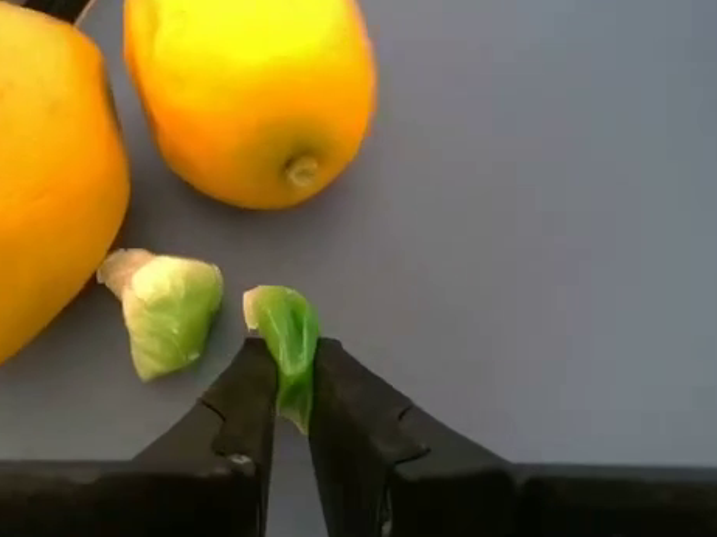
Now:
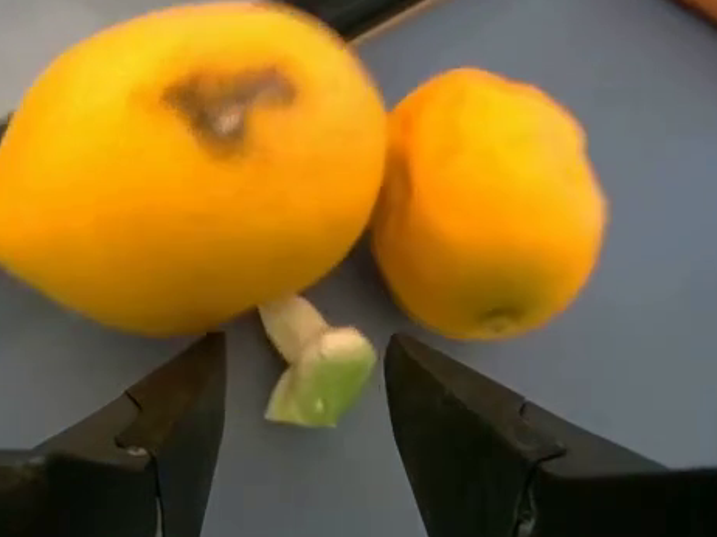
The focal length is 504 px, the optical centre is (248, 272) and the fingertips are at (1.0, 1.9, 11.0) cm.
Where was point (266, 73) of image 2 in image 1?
out of view
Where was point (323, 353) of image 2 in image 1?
[138, 295]
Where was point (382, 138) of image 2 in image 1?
[64, 73]
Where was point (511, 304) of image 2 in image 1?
[297, 148]
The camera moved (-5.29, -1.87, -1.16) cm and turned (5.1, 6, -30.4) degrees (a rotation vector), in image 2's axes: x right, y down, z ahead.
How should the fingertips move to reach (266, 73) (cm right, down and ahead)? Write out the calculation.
Same point in image 1: out of view, so can't triangulate
Depth by eye ≈ 9.0 cm
Right of the camera = (x − centre x) × depth ÷ focal length = (266 − 248) × 9.0 ÷ 504 = 0.3 cm
Down from the camera = (y − centre y) × depth ÷ focal length = (73 − 272) × 9.0 ÷ 504 = -3.6 cm
Offset = (right, down, depth) − fingertips = (0.3, -3.6, 9.0) − (1.0, 1.9, 11.0) = (-0.7, -5.5, -2.0) cm
Between the fingers? no
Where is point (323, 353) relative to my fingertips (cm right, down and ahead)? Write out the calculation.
Same point in image 1: (138, 295)
Lens distortion: small
With the camera's turn undone = (138, 295) rotated by (-5.1, -6, 30.4) degrees = (75, 265)
Parallax in x = 75 − 323 = -248 px
Pixels from centre = 75 − 248 = -173 px
Depth = (focal length × move right − pixels from centre × move ahead) ÷ parallax = (504 × (-5.29) − (-173) × (-1.16)) ÷ (-248) = (-2666.16 − 200.68) ÷ (-248) = -2866.84 ÷ (-248) = 11.6 cm
Right of the camera = (x − centre x) × depth ÷ focal length = (323 − 248) × 11.6 ÷ 504 = 1.7 cm
Down from the camera = (y − centre y) × depth ÷ focal length = (353 − 272) × 11.6 ÷ 504 = 1.9 cm
Offset = (right, down, depth) − fingertips = (1.7, 1.9, 11.6) − (1.0, 1.9, 11.0) = (0.7, 0.0, 0.6) cm
Between the fingers? maybe
